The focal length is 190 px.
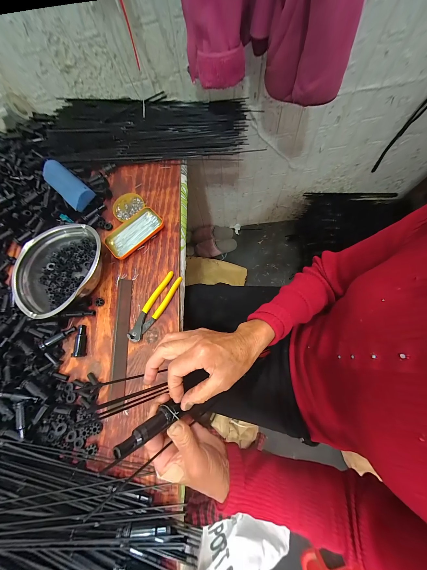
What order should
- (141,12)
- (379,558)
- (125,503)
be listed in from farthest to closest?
(141,12) > (125,503) > (379,558)

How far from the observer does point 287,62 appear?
1.422 feet

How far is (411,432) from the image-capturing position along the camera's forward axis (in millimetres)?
152

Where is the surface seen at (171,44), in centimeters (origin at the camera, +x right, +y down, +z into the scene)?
(-11.1, -63.2, 49.4)

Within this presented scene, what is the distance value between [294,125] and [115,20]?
63.0cm

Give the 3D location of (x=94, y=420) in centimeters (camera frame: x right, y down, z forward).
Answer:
(-22.9, 25.9, 36.0)

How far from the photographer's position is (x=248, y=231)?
4.343ft

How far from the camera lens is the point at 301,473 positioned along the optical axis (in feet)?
0.889

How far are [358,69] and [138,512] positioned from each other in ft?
4.115

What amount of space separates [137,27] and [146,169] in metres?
0.315

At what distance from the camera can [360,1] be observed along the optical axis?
0.306m

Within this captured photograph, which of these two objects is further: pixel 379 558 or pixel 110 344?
pixel 110 344

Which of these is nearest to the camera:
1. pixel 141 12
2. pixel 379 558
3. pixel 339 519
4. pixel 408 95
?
pixel 379 558

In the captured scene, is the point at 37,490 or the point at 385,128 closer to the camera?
the point at 37,490

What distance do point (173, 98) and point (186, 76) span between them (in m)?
0.087

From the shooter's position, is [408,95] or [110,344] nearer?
[110,344]

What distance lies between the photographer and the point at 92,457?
1.107ft

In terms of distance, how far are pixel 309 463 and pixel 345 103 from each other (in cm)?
111.0

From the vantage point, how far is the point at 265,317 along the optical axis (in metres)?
0.288

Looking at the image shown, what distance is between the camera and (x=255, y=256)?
1.262 metres

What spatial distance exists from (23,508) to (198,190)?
114.2 cm

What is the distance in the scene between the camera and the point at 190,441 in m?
0.229

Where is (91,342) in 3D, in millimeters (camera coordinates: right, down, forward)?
(-269, 126, 412)
